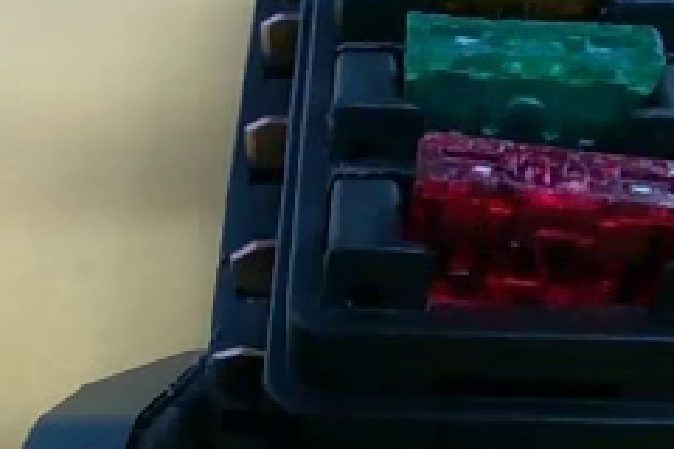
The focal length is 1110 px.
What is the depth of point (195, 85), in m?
0.14
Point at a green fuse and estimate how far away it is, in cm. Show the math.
Pixel: (487, 77)
Endpoints: (406, 74), (656, 88)
Span in pixels = √((656 − 406)² + (88 − 74)²) = 250 px
Actual span ≈ 2.1 cm
Depth = focal length × actual span ÷ span in pixels = 1110 × 2.1 ÷ 250 = 9.3 cm
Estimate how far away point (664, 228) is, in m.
0.08
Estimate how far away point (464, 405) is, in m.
0.08
